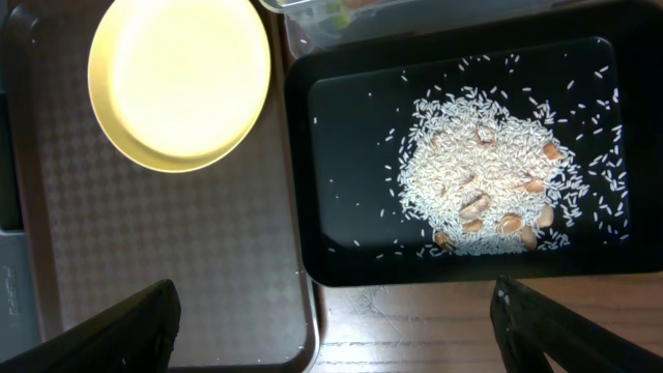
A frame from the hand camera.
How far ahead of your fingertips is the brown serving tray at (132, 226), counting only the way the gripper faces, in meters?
About 0.220 meters
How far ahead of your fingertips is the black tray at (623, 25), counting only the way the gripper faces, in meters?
About 0.199 meters
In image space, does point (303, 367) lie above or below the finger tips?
Below
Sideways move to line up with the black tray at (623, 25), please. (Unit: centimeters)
21.3 centimeters to the right
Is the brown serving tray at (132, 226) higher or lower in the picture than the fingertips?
Higher
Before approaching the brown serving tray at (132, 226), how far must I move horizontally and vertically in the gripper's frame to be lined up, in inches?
8.0 inches to the left, then 4.3 inches down
